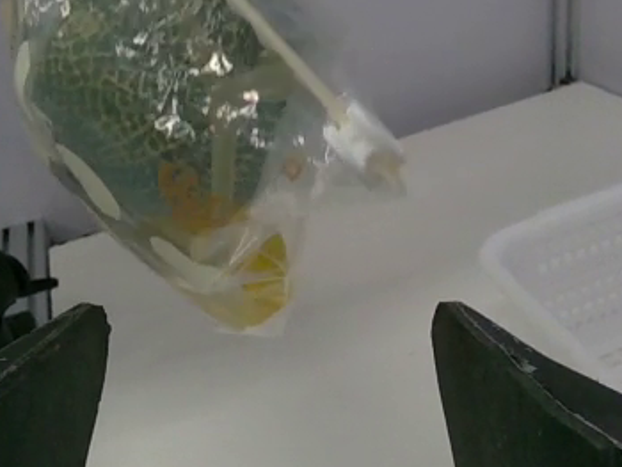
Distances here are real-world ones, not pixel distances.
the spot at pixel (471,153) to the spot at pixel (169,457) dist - 491 millimeters
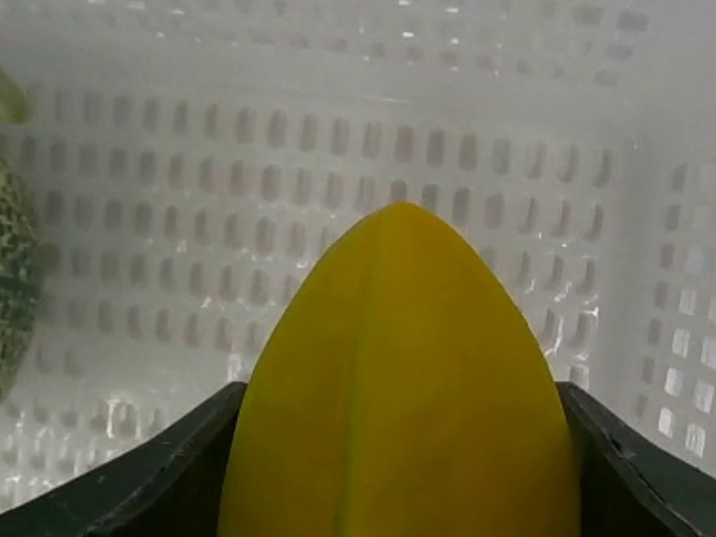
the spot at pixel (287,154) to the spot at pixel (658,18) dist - 107 millimeters
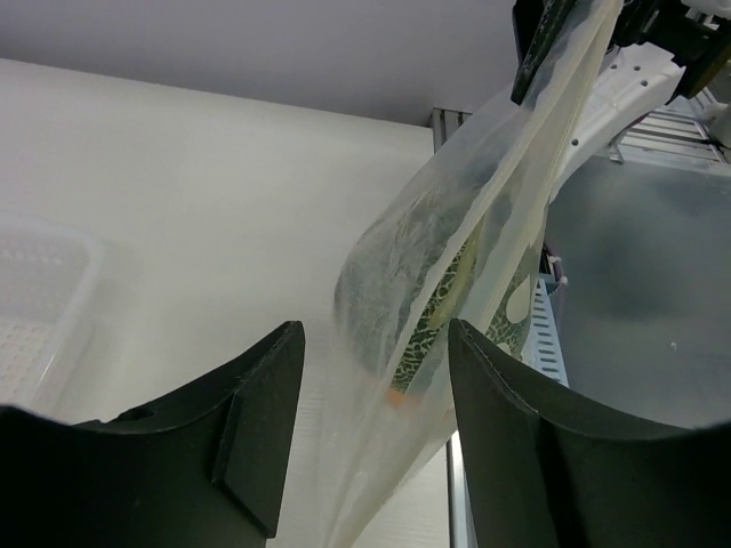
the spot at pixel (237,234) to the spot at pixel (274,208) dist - 59 millimeters
